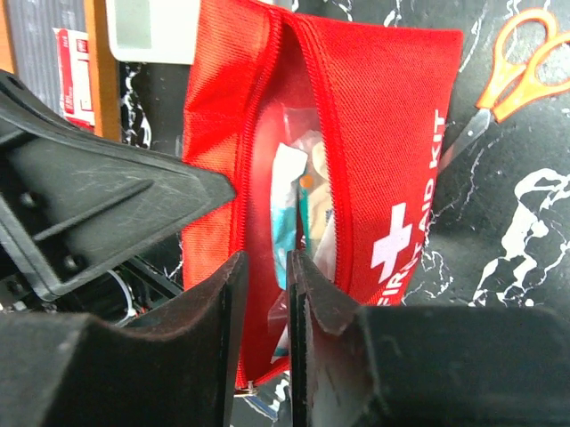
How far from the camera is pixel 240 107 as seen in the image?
14.0cm

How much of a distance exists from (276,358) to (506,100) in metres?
0.174

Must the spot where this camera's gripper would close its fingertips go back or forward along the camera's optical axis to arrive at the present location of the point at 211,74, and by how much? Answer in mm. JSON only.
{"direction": "back", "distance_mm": 19}

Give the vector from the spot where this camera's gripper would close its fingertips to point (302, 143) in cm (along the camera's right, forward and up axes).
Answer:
(1.5, 0.2, 4.8)

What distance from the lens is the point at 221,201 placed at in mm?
155

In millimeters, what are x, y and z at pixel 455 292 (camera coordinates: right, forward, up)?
(104, 212, -46)

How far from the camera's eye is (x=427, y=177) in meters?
0.161

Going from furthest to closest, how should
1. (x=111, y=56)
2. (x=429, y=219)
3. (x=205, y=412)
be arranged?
(x=111, y=56), (x=429, y=219), (x=205, y=412)

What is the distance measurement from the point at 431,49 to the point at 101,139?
146mm

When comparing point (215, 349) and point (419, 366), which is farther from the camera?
point (215, 349)

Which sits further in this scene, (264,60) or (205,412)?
(264,60)

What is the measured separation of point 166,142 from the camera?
0.307 meters

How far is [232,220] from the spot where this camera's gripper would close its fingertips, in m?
0.023

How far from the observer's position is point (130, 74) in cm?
30.8

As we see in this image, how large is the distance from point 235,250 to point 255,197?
0.025 metres

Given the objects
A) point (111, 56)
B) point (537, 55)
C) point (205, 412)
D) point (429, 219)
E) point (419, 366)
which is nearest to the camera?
point (419, 366)

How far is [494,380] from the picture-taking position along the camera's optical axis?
30mm

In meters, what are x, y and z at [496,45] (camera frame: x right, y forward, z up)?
(0.104, 0.171, 0.085)

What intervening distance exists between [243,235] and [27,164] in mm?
92

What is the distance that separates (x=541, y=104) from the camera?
16.8 centimetres

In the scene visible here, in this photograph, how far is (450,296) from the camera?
215mm

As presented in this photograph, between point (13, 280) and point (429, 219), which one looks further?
point (429, 219)

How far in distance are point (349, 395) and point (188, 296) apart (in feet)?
0.175

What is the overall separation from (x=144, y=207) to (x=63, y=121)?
58 millimetres

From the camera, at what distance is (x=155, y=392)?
51mm

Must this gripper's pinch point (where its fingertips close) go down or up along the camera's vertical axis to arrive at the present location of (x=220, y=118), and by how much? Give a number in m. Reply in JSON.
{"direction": "up", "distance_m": 0.057}

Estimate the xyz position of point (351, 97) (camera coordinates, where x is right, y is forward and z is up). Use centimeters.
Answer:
(2.3, 12.3, 4.2)
